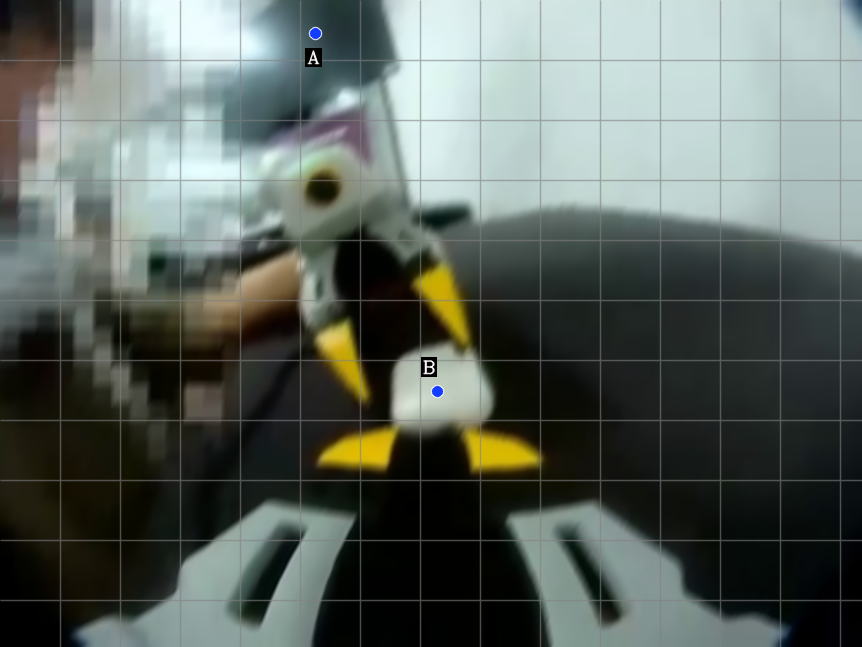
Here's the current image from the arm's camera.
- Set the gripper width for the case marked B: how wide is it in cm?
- 4.2 cm
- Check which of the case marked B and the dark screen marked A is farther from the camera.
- the dark screen
